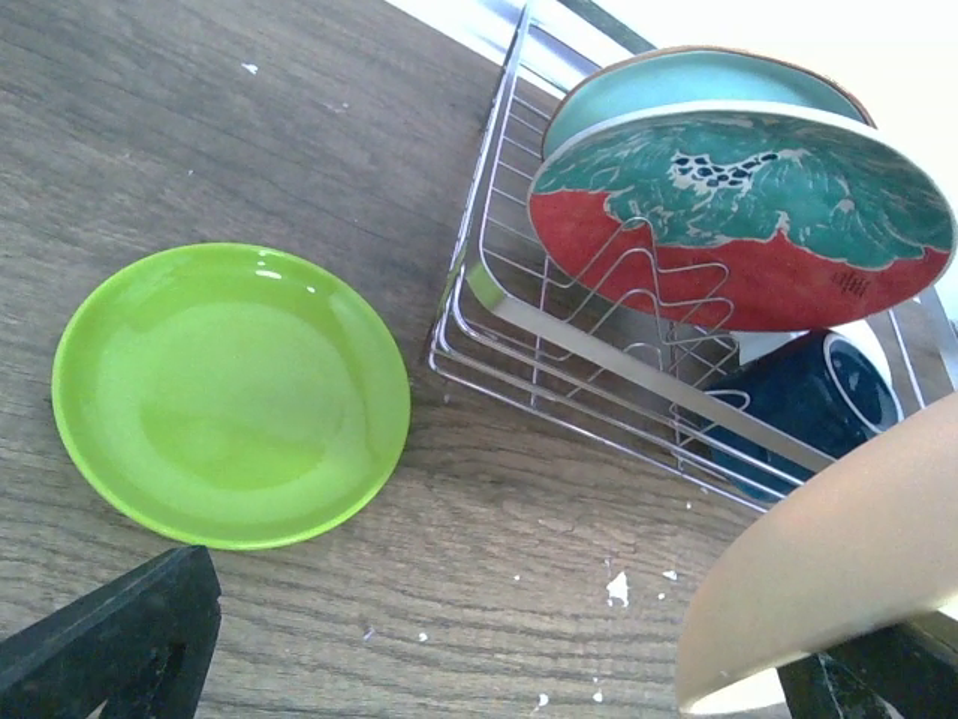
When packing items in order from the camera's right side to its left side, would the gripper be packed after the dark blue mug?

yes

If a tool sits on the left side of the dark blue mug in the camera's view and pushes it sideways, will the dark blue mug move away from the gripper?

yes

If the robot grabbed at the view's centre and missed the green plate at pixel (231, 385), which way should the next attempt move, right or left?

left

